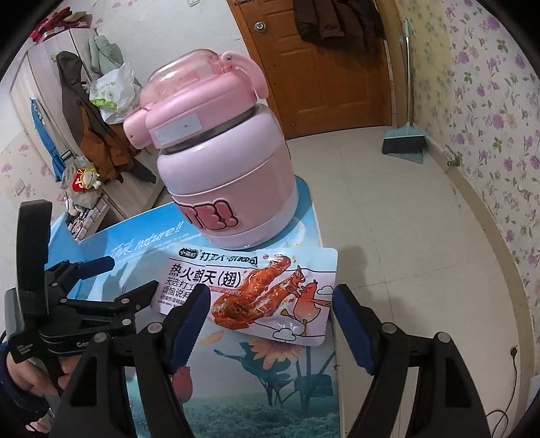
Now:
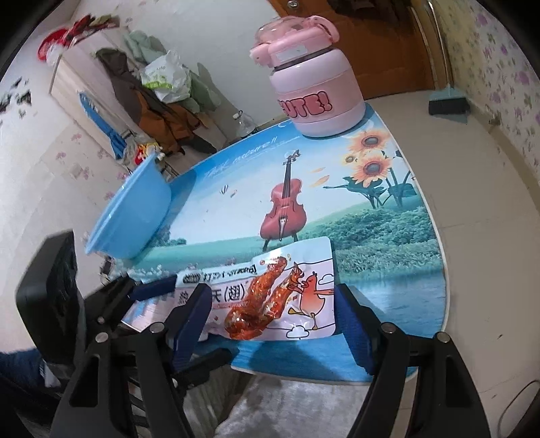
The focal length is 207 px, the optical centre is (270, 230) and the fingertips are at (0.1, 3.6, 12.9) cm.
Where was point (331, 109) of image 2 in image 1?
[237, 224]
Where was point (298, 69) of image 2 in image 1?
[187, 160]
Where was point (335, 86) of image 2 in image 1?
[245, 187]
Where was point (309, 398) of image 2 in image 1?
out of view
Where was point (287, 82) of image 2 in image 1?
[172, 179]
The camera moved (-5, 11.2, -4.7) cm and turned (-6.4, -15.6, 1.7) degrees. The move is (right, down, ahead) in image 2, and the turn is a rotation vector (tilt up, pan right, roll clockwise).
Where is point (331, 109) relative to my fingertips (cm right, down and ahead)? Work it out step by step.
In image 1: (237, 224)
Lens distortion: too large to triangulate
Depth ≈ 19.0 cm
Right of the camera ≈ 6.6 cm
Down from the camera ≈ -13.1 cm
From the fingertips = (right, down, depth) - fingertips = (6.6, -13.1, 19.0) - (0.1, 3.6, 12.9) = (6.5, -16.7, 6.1) cm
If I closed now, would that point be between the fingertips? no
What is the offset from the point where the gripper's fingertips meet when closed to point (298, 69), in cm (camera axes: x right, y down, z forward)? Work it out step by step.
In image 1: (187, 160)
Lens distortion: too large to triangulate
Depth ≈ 16.3 cm
Right of the camera ≈ 2.9 cm
Down from the camera ≈ -16.5 cm
From the fingertips = (right, down, depth) - fingertips = (2.9, -16.5, 16.3) - (0.1, 3.6, 12.9) = (2.8, -20.1, 3.4) cm
If I closed now, would that point be between the fingertips? no
